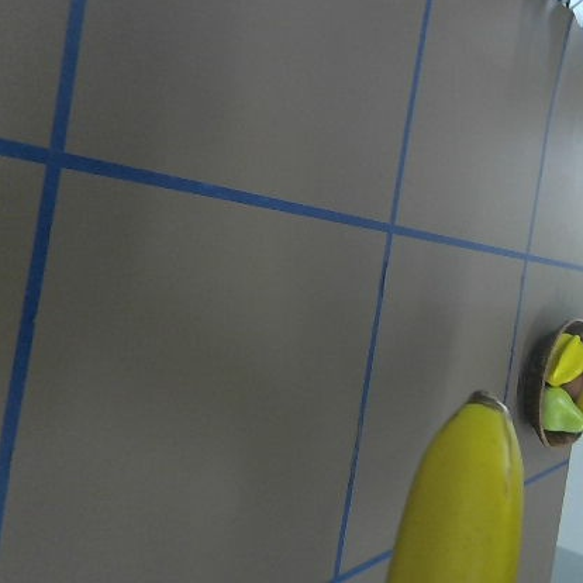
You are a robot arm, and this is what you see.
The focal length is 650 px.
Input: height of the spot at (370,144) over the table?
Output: 0 inches
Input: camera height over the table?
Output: 16 inches
